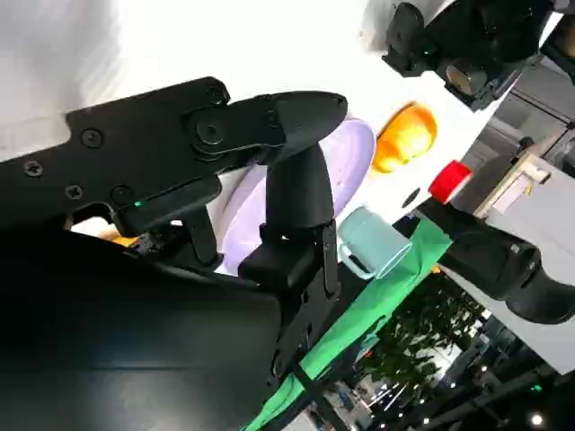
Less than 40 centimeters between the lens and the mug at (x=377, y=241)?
no

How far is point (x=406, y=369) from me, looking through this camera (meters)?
Its depth is about 4.223 meters.

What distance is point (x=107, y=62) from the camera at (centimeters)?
Its depth is about 15.5 centimeters.

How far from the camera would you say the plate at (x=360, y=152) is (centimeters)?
Around 37.7 centimeters.

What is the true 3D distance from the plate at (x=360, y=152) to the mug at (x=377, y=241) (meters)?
Roughly 0.194 meters in a straight line.

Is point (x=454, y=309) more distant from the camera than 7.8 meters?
no

